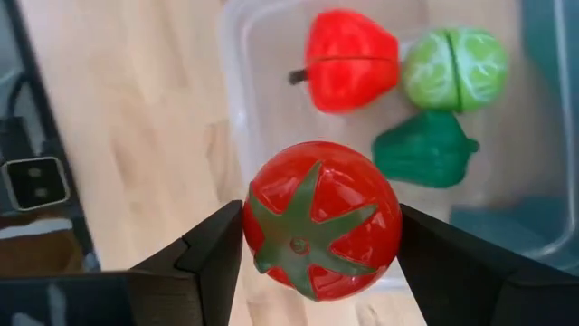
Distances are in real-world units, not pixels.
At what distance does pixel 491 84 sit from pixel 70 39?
33.1cm

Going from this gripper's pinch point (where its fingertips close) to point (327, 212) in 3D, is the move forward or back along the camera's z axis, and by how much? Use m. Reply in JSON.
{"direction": "back", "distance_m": 0.027}

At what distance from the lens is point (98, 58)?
0.853 feet

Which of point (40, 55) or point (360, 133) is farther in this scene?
point (40, 55)

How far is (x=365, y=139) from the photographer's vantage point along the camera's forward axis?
21.3 centimetres

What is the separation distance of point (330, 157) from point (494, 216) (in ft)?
0.548

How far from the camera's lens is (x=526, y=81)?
0.599ft

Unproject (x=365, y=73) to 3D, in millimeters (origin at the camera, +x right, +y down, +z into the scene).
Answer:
(43, -51, 161)

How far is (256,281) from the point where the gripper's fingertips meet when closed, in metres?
0.167

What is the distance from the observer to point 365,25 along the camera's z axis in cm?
16.1

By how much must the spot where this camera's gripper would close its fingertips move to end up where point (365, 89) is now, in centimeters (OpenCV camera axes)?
(3.4, -6.2, 5.6)

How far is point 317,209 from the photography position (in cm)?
8.3

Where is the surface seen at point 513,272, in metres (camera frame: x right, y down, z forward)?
(0.048, 0.022, 0.061)

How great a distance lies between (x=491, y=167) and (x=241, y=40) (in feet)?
0.654

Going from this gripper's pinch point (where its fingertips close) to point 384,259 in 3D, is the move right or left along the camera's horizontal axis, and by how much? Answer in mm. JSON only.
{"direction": "right", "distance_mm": 18}

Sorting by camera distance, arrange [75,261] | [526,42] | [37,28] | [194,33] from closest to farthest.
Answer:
[526,42]
[194,33]
[37,28]
[75,261]

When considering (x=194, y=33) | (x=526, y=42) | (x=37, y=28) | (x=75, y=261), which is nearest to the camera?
(x=526, y=42)

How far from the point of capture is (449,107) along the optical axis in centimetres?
16.4

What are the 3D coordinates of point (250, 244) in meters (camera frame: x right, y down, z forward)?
(-0.012, 0.026, 0.097)

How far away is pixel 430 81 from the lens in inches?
6.27

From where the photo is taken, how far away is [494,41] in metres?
0.152

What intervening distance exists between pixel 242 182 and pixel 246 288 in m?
0.093

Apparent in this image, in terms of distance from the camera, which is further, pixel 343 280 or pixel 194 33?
pixel 194 33

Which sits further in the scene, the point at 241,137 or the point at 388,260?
the point at 241,137

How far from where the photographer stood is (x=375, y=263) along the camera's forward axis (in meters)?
0.085

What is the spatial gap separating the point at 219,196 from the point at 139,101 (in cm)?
10.9

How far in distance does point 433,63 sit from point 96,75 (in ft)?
0.896
